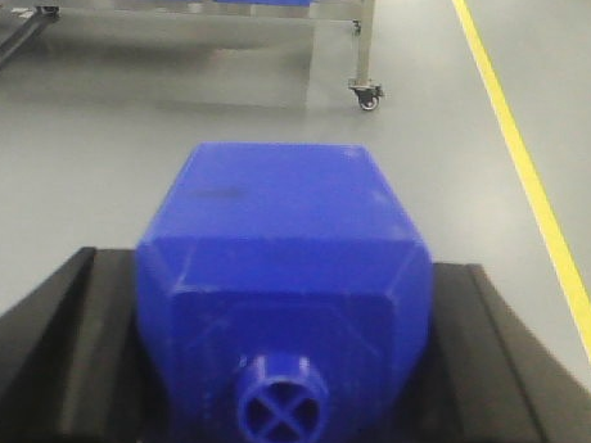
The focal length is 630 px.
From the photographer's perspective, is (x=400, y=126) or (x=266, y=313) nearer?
(x=266, y=313)

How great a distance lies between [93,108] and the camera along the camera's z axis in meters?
2.166

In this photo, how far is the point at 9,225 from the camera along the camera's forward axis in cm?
169.0

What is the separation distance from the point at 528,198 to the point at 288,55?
44.29 inches

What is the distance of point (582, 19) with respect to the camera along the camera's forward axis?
2780 millimetres

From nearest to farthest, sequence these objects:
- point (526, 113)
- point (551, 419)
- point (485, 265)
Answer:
point (551, 419), point (485, 265), point (526, 113)

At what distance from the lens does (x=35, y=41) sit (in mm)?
2555

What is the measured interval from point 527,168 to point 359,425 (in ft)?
6.494

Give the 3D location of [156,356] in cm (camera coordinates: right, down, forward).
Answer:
(-2.0, 1.9, 9.1)

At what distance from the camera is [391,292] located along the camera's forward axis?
0.284ft

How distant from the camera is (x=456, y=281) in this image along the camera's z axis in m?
0.106

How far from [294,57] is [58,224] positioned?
121.4 cm

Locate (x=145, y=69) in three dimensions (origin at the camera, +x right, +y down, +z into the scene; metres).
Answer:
(-0.577, -0.584, 2.386)

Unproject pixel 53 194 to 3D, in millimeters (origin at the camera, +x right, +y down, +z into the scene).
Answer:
(-696, -77, 1799)

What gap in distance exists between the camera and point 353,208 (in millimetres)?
101

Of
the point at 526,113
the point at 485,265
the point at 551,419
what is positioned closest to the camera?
the point at 551,419

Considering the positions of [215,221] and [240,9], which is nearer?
[215,221]

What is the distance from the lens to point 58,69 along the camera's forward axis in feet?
7.795

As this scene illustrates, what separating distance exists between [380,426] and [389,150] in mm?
1945

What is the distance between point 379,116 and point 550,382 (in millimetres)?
2126

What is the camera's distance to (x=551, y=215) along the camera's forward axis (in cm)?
178.1

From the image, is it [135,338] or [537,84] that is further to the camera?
[537,84]

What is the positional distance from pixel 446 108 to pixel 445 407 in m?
2.214
